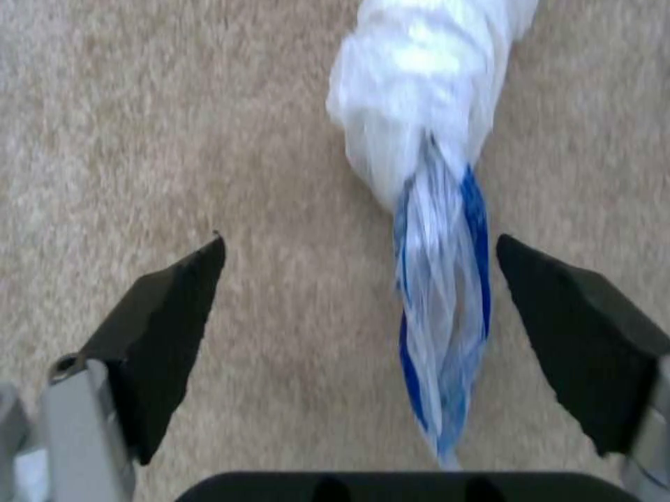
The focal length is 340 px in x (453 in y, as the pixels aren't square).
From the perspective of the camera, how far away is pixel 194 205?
0.587 ft

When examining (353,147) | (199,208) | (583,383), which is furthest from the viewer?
(199,208)

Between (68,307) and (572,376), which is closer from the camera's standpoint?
(572,376)

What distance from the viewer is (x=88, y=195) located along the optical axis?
19.6 cm

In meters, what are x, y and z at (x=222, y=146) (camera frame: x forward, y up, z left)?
(0.172, 0.038, 0.058)

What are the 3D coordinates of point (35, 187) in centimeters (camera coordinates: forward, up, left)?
(20.6, 2.7, 18.5)

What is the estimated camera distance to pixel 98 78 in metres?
0.19

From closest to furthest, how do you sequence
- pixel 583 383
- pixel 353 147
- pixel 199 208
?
1. pixel 583 383
2. pixel 353 147
3. pixel 199 208

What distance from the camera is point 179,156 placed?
0.588ft

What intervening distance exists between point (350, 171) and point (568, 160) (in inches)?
3.68

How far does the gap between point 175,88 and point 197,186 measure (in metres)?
0.04

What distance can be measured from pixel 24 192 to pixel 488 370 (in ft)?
0.91

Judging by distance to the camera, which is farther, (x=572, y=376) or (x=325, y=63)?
(x=325, y=63)

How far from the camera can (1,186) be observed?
0.21 meters

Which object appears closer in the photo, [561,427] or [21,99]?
[561,427]

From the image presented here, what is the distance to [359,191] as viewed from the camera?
0.16m

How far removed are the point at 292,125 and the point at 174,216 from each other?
76mm

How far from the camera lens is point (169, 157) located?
0.18 metres

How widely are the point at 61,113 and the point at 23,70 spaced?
33mm

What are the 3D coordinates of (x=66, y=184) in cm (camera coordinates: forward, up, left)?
(20.0, 2.8, 16.1)

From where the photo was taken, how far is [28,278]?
0.21 metres

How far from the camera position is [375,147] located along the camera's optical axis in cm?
12.4

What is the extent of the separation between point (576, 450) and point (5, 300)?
33.7cm
